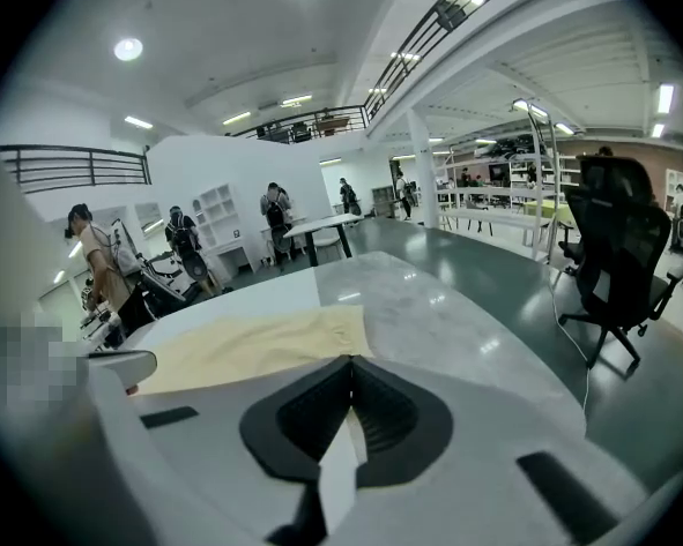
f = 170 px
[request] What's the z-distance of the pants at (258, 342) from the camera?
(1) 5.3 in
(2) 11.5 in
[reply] (2)
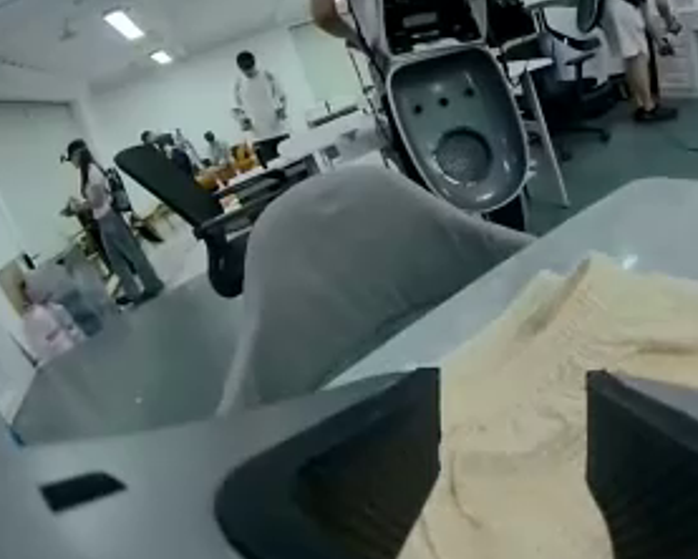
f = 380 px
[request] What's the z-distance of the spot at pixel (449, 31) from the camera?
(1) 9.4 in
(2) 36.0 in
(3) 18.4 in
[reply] (2)
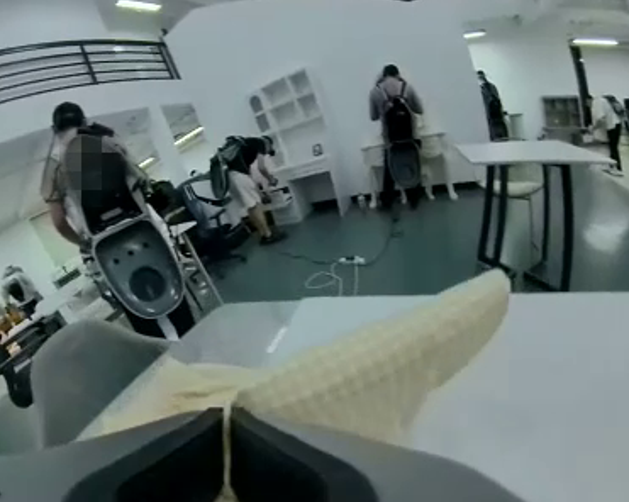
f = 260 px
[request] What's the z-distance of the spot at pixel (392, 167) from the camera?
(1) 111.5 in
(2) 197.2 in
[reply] (1)
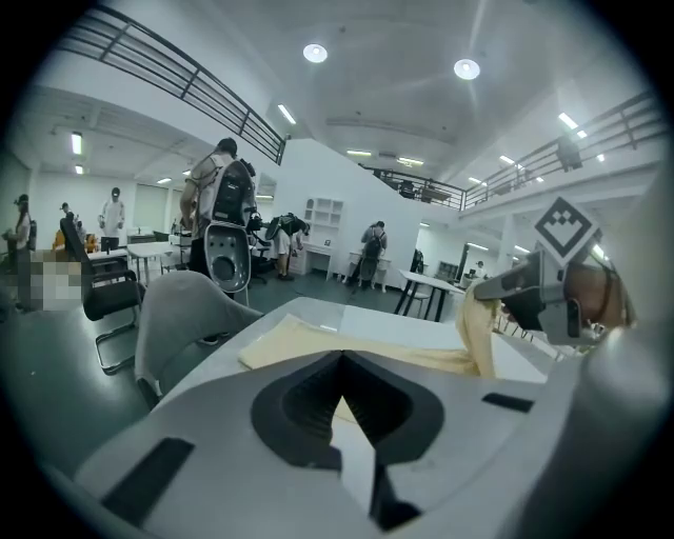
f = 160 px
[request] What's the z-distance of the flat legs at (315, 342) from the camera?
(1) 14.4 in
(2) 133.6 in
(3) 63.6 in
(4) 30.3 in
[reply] (1)
